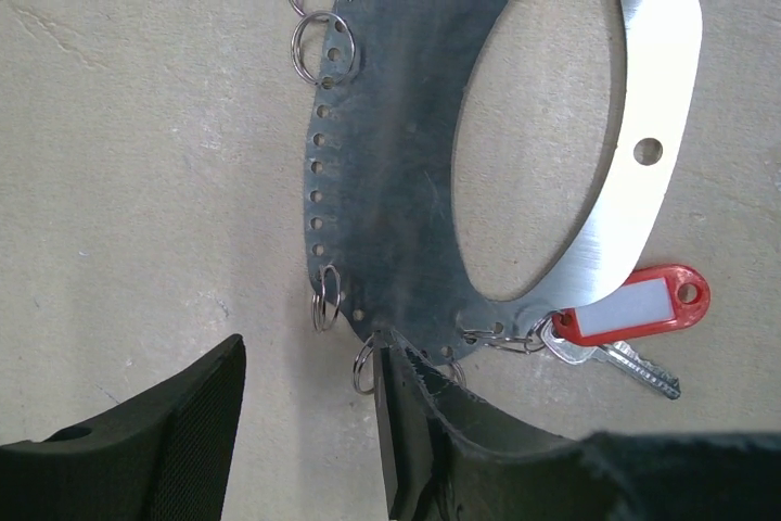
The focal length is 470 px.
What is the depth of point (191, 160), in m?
0.170
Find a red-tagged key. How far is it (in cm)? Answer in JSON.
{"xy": [660, 303], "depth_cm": 15.7}
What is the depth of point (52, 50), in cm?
17.0
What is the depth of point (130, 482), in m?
0.062
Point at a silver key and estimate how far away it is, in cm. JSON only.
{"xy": [615, 353], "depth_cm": 16.4}
